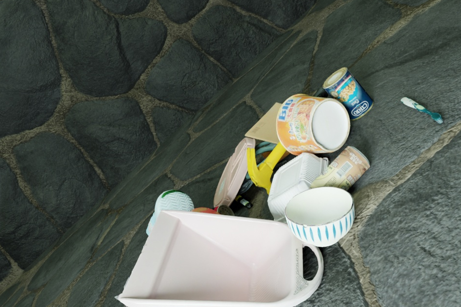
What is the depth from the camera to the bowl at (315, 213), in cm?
74.8
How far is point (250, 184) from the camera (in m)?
1.205
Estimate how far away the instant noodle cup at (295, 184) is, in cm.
95.8
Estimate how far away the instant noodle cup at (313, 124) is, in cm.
103.4
